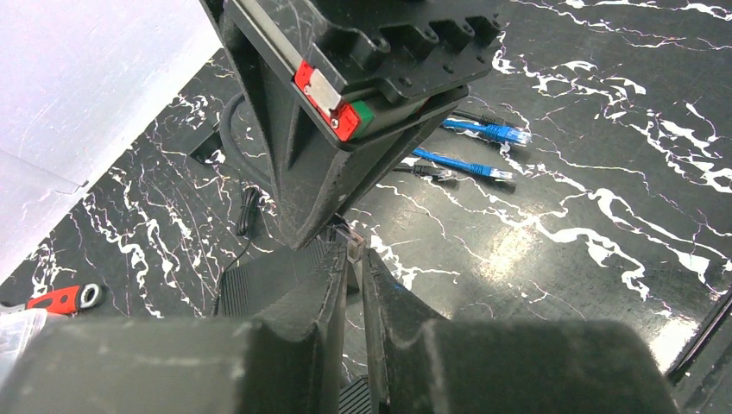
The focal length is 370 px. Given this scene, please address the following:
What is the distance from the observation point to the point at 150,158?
574mm

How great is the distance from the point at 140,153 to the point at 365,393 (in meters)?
0.51

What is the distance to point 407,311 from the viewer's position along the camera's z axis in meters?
0.08

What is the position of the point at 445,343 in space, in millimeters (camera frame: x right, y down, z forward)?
(7, 11, 32)

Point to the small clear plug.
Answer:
(352, 244)

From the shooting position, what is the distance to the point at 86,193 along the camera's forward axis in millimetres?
599

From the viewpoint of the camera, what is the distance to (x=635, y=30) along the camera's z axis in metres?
0.37

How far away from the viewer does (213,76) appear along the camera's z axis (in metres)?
0.60

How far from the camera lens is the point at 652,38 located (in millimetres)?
362

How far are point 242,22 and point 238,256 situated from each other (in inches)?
14.76

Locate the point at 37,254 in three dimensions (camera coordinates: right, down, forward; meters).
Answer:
(-0.509, 0.069, 0.583)

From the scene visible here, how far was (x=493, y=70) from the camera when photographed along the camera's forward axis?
0.41 m

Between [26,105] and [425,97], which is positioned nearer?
[425,97]

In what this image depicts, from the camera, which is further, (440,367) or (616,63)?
(616,63)

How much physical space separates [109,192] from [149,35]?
0.25m

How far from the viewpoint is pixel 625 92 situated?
0.35 meters

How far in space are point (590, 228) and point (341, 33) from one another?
319 mm

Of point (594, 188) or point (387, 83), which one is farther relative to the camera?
point (594, 188)
